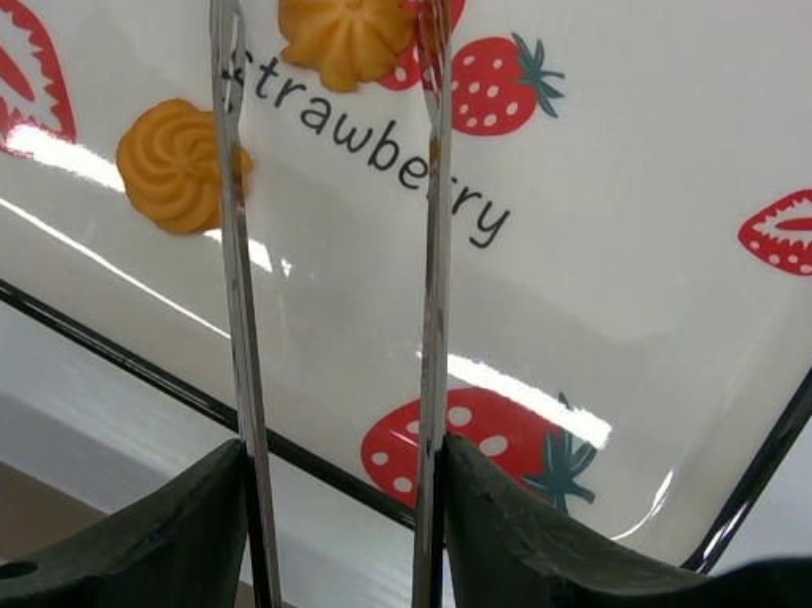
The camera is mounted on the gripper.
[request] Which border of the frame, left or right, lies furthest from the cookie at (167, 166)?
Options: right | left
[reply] right
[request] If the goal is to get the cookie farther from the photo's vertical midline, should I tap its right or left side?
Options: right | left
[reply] right
